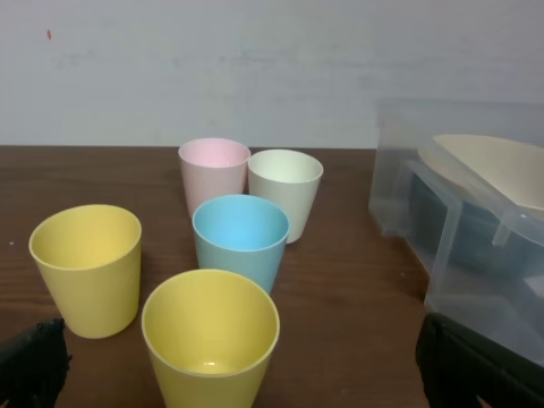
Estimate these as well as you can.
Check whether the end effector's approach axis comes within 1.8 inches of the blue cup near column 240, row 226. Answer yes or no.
No

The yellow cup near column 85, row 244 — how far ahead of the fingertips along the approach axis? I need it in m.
0.178 metres from the fingertips.

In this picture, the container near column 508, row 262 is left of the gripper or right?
Right!

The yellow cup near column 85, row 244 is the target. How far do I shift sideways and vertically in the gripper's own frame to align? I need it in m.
The in-plane displacement from the gripper axis to the yellow cup near column 85, row 244 amounts to 0.119 metres to the left and 0.085 metres down.

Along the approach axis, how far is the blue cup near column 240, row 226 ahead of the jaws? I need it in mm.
About 210 millimetres.

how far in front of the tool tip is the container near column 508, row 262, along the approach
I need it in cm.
Looks like 12.2 centimetres.

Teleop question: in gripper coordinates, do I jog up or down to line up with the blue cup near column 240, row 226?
In the gripper frame, the vertical direction toward the blue cup near column 240, row 226 is down.

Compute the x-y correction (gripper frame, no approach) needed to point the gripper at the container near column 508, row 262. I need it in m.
Aligning the claw with the container near column 508, row 262 in gripper coordinates takes 0.174 metres to the right and 0.062 metres down.

